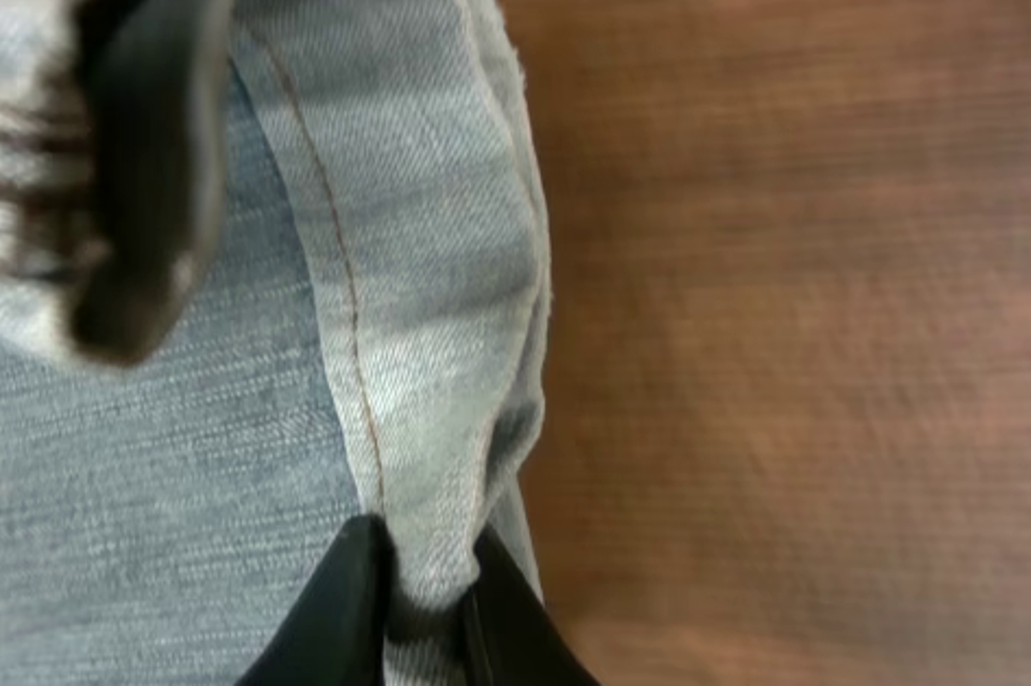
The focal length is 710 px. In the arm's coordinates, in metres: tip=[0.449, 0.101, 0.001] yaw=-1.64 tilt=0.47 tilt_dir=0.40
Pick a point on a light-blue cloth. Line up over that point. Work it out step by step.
Light-blue cloth: at (27, 523)
Spot straight below the gripper: (427, 550)
Gap right in the image ≈ -0.073 m
Gap up in the image ≈ -0.006 m, after correcting for the viewing angle (in raw pixels, the point is above the landing spot)
Image right, in the arm's axes = (cos(yaw), sin(yaw)) = (cos(-1.64), sin(-1.64)) = (-0.069, -0.998)
Image up, in the arm's axes = (-sin(yaw), cos(yaw)) = (0.998, -0.069)
Move = gap right × image right + gap up × image up = -0.073 × (-0.069, -0.998) + (-0.006) × (0.998, -0.069) = (-0.001, 0.073) m
Goal = tip + move = (0.449, 0.101) + (-0.001, 0.073) = (0.448, 0.174) m
Distance to move = √((-0.001)² + 0.073²) = 0.073 m
Lined up before moving (within 0.02 m)? 0.073 ≥ 0.02, so no
